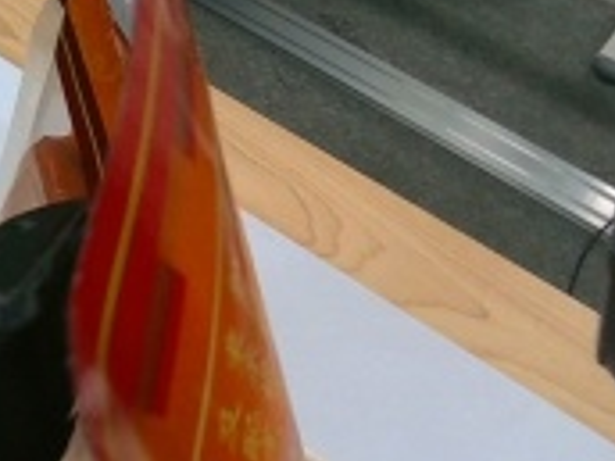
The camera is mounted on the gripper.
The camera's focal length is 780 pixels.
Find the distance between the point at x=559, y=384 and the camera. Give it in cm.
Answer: Roughly 33.1 centimetres
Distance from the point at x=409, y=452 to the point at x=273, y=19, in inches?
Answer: Roughly 45.1 inches
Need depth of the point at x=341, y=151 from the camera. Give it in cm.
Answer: Roughly 120.1 centimetres
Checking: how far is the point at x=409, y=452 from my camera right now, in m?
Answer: Roughly 0.299 metres
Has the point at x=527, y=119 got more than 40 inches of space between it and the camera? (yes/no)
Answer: Yes
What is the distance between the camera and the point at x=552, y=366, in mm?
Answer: Roughly 336 millimetres
